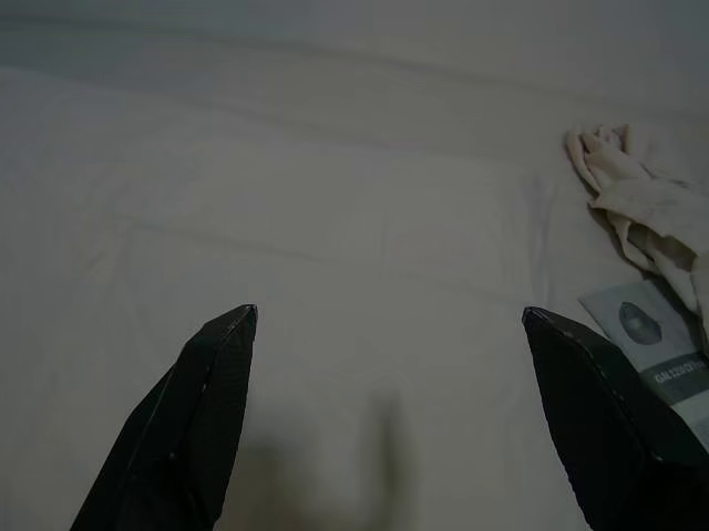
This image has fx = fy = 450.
1. Estimate the distance between the camera and the surface at column 153, row 231.
Options: 312 mm | 668 mm | 1430 mm
312 mm
2. distance from camera to the pillow seen at column 331, row 253?
Options: 317 mm | 1936 mm | 1060 mm | 580 mm
317 mm
3. In terms of distance from the camera, does the surface at column 647, row 367 exceed the surface at column 142, row 200?
Options: No | Yes
Yes
4. Please tell me the depth of the surface at column 226, row 209 as seen from the camera.
Options: 200 mm | 333 mm
333 mm
5. Taking 500 mm as the threshold, is the surface at column 357, row 179 beyond it from the camera?
Options: Yes | No
No
6. Give me the direct distance from the surface at column 350, row 485 to the pillow seen at column 331, row 253.
Options: 149 mm | 290 mm
149 mm
7. how far away is the surface at column 350, row 485 from the camera in this shot
Options: 228 mm | 452 mm
228 mm
8. Less than 300 mm between the lens and the surface at column 334, row 506?
Options: No | Yes
Yes
